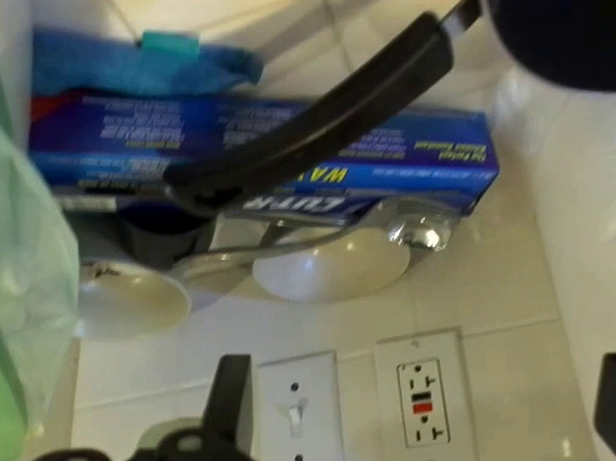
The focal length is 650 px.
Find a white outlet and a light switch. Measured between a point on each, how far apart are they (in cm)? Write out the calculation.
White outlet: pixel (419, 361), depth ≈ 51.6 cm
Light switch: pixel (297, 383), depth ≈ 54.1 cm
Difference across the image ≈ 10.0 cm
Depth difference = 54.1 - 51.6 = 2.5 cm
Total distance = √(difference across the image² + depth difference²) = √(10.0² + 2.5²) = 10.3 cm
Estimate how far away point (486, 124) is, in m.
0.452
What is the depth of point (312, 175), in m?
0.415
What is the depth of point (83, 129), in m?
0.382
